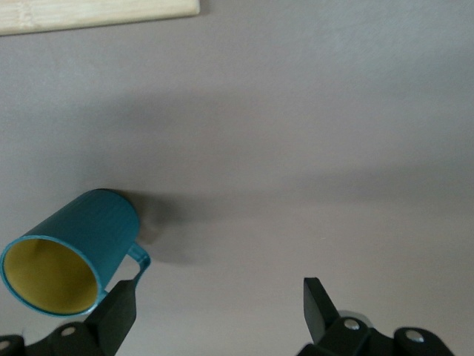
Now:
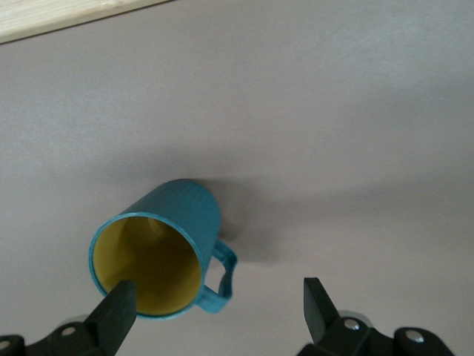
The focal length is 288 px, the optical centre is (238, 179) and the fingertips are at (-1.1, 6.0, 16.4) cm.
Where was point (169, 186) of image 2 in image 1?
[88, 199]
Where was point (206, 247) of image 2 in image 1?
[107, 263]
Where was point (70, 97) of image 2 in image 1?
out of view
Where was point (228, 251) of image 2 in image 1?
[143, 254]
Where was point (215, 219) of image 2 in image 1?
[131, 230]
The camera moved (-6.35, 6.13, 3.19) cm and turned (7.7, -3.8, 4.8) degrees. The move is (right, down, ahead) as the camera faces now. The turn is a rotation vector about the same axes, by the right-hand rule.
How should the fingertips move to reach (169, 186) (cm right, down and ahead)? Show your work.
Match in image 1: (88, 199)
Lens distortion: small
Without the rotation = (88, 199) rotated by (-7.7, 3.8, -4.8) degrees = (112, 249)
Shift in y = 249 - 186 = 63 px
Pixels from centre = 249 - 179 = 70 px
Depth = (focal length × move down - pixels from centre × move ahead) / shift = (288 × 6.13 - 70 × 3.19) / 63 = (1765.44 - 223.3) / 63 = 1542.14 / 63 = 24.5 cm
Right of the camera = (x - centre x) × depth / focal length = (169 - 238) × 24.5 / 288 = -5.9 cm
Down from the camera = (y - centre y) × depth / focal length = (186 - 179) × 24.5 / 288 = 0.6 cm
From the fingertips = (right, down, depth) - fingertips = (-5.9, 0.6, 24.5) - (-1.1, 6.0, 16.4) = (-4.8, -5.4, 8.1) cm
Would closing now pinch that exact spot? no
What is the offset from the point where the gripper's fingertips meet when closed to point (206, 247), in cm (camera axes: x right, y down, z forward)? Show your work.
Match in image 1: (107, 263)
Lens distortion: small
Without the rotation = (107, 263) rotated by (-7.7, 3.8, -4.8) degrees = (133, 314)
Shift in x = 133 - 206 = -73 px
Pixels from centre = 133 - 238 = -105 px
Depth = (focal length × move right - pixels from centre × move ahead) / shift = (288 × (-6.35) - (-105) × 3.19) / (-73) = (-1828.8 - (-334.95)) / (-73) = -1493.85 / (-73) = 20.5 cm
Right of the camera = (x - centre x) × depth / focal length = (206 - 238) × 20.5 / 288 = -2.3 cm
Down from the camera = (y - centre y) × depth / focal length = (247 - 179) × 20.5 / 288 = 4.8 cm
From the fingertips = (right, down, depth) - fingertips = (-2.3, 4.8, 20.5) - (-1.1, 6.0, 16.4) = (-1.2, -1.2, 4.1) cm
Would closing now pinch that exact spot? no
